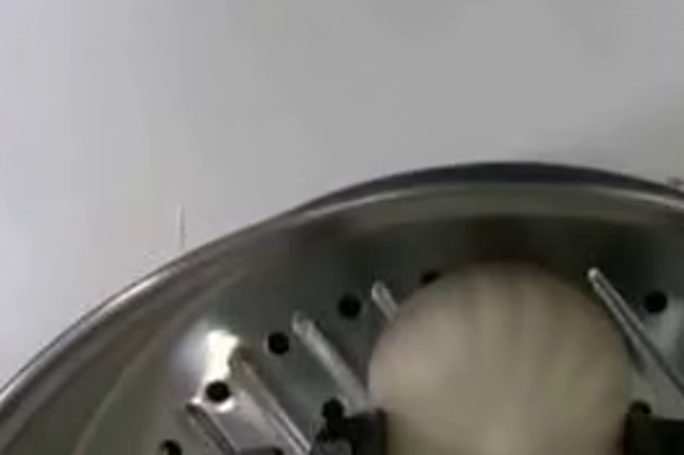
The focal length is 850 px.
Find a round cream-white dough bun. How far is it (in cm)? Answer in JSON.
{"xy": [498, 365], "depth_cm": 22.4}
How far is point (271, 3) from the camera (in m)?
0.379
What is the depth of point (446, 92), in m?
0.381
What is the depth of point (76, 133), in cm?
38.5
